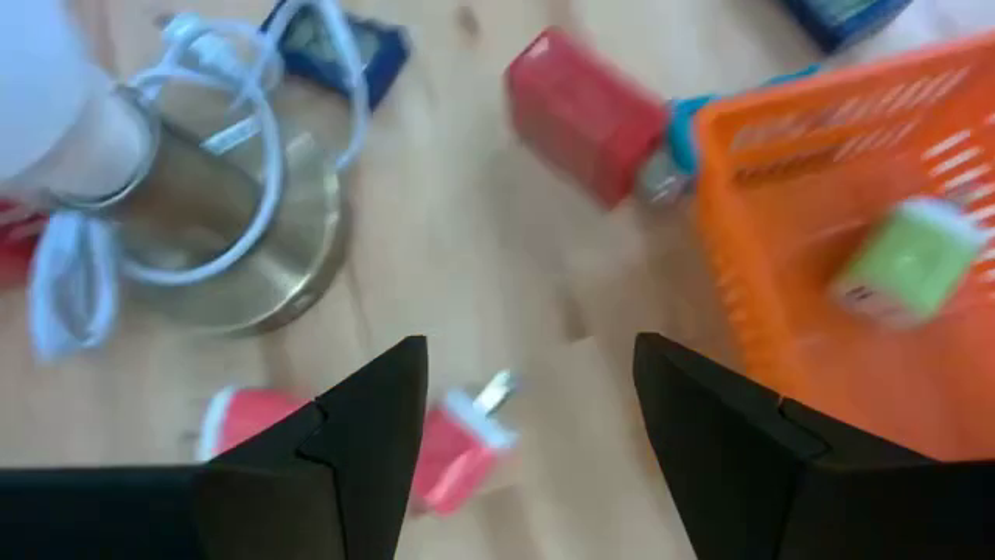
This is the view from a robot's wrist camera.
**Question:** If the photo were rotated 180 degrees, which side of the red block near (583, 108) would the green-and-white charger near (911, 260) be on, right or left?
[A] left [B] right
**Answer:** A

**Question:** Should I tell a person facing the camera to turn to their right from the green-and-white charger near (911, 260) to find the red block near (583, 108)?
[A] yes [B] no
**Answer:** A

